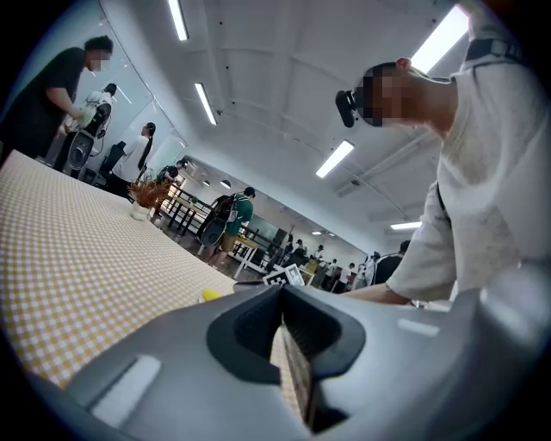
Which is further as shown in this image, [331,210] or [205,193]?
[205,193]

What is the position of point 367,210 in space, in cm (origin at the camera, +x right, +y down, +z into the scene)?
(315.7, -31.0, 410.0)

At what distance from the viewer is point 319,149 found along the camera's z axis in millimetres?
3204

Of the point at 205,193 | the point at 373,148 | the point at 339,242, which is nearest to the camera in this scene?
the point at 373,148

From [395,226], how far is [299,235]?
3.283m

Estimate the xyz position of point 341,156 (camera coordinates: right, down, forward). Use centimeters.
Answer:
(109.9, -110.2, 201.3)

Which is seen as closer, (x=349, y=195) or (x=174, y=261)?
(x=174, y=261)

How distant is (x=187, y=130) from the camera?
317.7 centimetres

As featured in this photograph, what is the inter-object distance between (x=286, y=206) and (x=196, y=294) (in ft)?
12.188

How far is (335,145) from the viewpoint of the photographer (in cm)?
274.9

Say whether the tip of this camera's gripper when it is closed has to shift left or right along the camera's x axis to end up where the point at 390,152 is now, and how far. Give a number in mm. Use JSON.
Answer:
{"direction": "right", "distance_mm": 2329}

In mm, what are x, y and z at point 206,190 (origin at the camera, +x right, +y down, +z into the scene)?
(-3675, -1454, 6045)

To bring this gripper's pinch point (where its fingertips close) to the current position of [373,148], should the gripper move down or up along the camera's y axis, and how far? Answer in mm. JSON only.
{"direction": "up", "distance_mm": 1582}

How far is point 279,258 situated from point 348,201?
3066 mm

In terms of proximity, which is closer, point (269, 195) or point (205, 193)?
point (269, 195)

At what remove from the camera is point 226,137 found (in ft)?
13.109

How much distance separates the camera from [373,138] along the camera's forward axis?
203.8 cm

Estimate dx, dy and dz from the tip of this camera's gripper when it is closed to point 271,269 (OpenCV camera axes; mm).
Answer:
(-160, 1071, 2699)

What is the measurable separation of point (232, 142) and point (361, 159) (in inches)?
158.97

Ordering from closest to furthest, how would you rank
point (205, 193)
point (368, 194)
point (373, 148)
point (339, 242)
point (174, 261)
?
point (174, 261) < point (373, 148) < point (368, 194) < point (339, 242) < point (205, 193)

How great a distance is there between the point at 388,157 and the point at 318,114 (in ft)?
5.678

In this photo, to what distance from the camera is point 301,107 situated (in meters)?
2.336

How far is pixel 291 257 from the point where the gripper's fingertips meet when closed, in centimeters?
307.4

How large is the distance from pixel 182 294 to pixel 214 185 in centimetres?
673.8

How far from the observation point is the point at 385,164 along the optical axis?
2.242 meters

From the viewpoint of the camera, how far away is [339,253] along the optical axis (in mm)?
4758

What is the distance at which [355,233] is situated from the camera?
4126 mm
